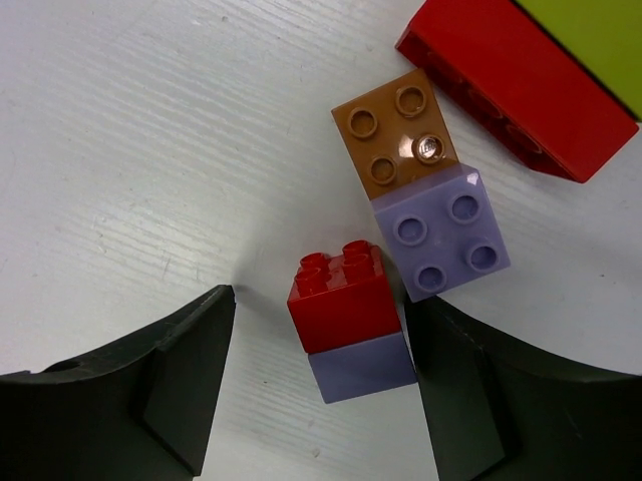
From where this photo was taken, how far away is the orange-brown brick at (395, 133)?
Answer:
125 millimeters
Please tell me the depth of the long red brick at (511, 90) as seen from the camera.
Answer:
100 millimeters
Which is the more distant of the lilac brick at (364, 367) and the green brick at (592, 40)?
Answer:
the lilac brick
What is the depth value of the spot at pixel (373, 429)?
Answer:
169 millimeters
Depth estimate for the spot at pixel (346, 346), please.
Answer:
124 millimeters
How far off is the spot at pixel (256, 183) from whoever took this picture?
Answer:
143 millimeters
